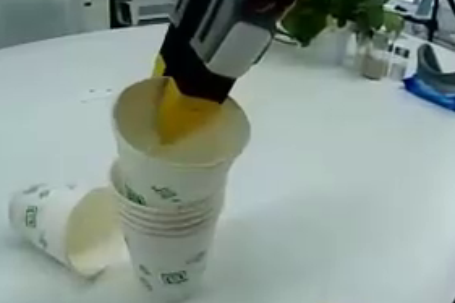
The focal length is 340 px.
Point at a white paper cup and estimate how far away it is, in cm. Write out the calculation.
Pixel: (177, 174)
Endpoints: (117, 142), (248, 142)
Span in the image = 248 - 117 = 131 px
Real span ≈ 6.9 cm
Distance = focal length · real span / span in the image = 340 · 6.9 / 131 = 17.9 cm
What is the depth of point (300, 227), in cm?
32.6
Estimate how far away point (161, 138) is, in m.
0.191
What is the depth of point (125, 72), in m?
0.714
